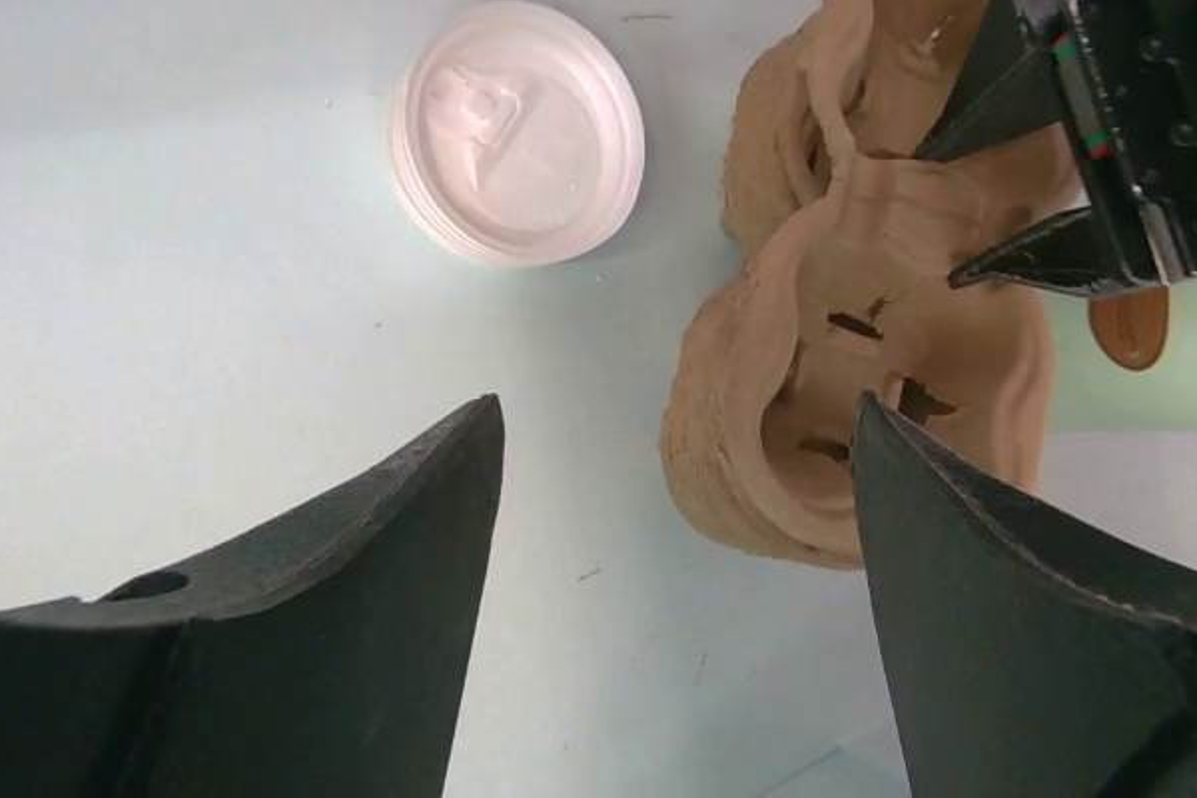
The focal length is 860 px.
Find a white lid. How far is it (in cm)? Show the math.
Pixel: (515, 130)
Edge pixels: (517, 2), (517, 264)
Apparent size = 264 - 2 = 262 px
Real size: about 9.4 cm
Distance = focal length * real size / apparent size = 860 * 9.4 / 262 = 30.9 cm
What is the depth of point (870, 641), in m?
0.410
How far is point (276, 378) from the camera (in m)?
0.295
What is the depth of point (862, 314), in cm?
28.0
